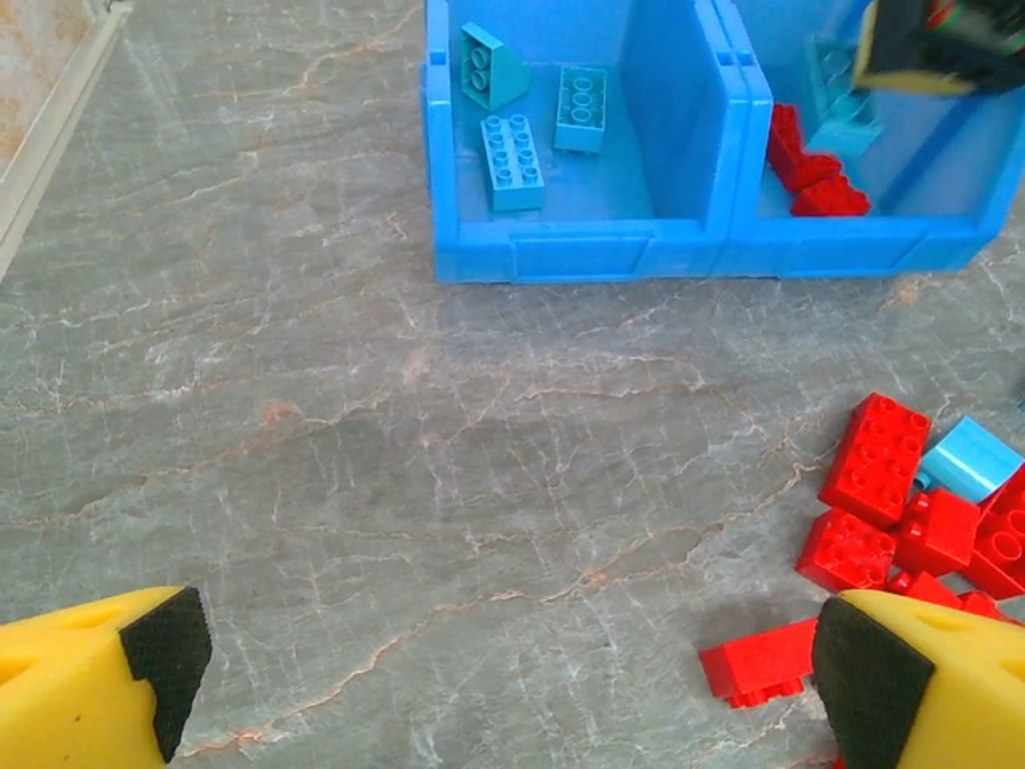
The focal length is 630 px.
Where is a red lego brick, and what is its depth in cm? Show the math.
Position in the image: (756, 668)
Opposite edges: (756, 635), (775, 696)
Apparent size = sqrt((775 - 756)^2 + (696 - 635)^2) = 64 px
Real size: about 2.6 cm
Depth = focal length * real size / apparent size = 630 * 2.6 / 64 = 25.6 cm
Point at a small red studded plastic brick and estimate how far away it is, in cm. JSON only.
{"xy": [870, 479], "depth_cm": 30.2}
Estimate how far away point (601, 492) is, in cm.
31.4
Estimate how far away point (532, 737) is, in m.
0.261
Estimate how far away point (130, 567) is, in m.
0.287
